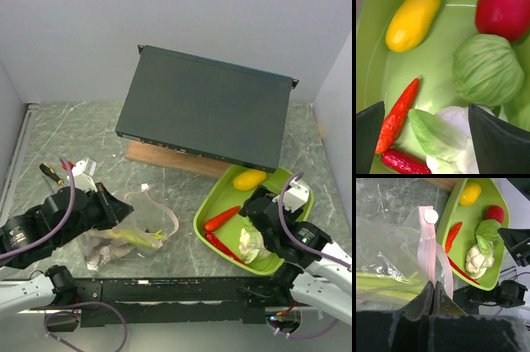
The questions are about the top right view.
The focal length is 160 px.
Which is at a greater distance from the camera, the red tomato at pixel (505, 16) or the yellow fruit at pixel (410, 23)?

the yellow fruit

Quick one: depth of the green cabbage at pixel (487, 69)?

around 17.2 centimetres

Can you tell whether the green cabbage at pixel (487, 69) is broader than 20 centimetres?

no

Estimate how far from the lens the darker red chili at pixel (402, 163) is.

around 26.2 centimetres

